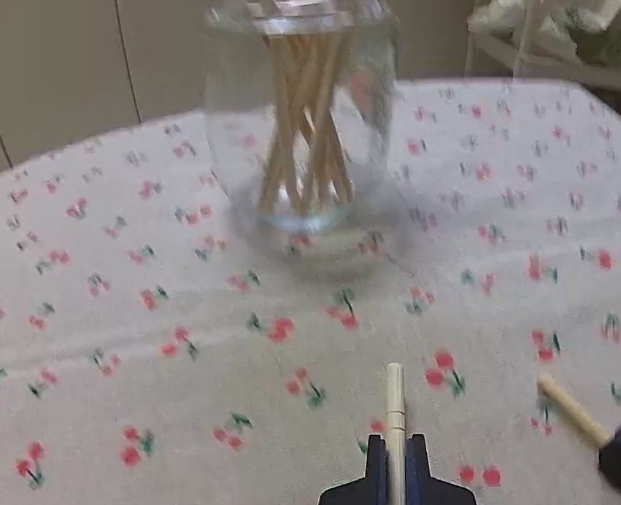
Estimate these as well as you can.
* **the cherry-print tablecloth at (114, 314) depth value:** 0.184 m
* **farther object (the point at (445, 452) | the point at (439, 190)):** the point at (439, 190)
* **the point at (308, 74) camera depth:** 0.161 m
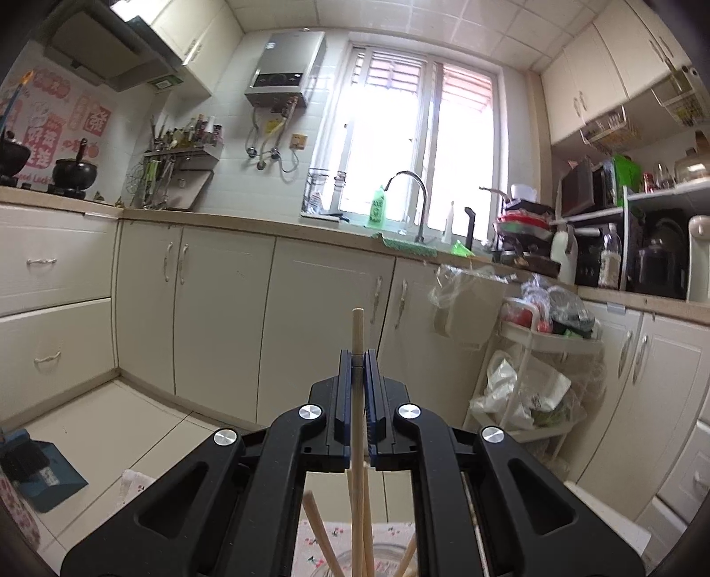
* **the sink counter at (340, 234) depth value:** 0.815 m
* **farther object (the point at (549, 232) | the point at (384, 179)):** the point at (384, 179)
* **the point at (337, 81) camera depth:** 1.359 m
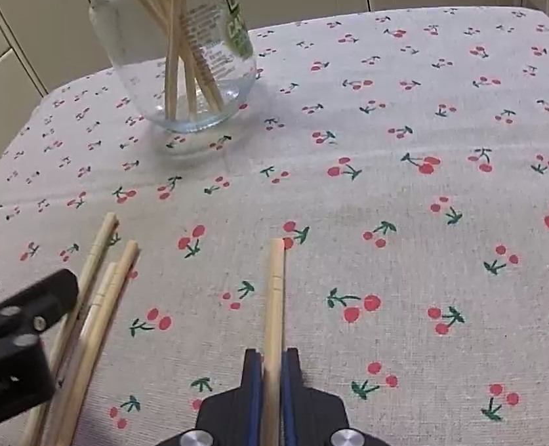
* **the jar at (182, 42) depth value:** 0.198 m
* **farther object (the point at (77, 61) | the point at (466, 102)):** the point at (77, 61)
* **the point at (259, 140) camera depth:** 0.221 m
